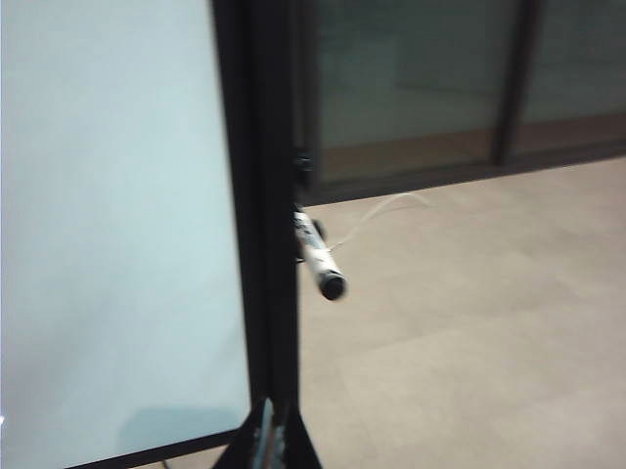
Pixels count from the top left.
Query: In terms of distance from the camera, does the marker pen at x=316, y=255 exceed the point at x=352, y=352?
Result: No.
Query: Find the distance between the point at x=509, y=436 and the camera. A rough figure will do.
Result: 113cm.
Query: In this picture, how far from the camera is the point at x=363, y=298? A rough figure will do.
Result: 157cm.
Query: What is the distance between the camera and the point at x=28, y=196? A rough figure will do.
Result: 23cm.
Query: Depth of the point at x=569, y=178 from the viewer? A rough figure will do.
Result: 243cm.
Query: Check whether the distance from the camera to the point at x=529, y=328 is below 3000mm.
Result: Yes.
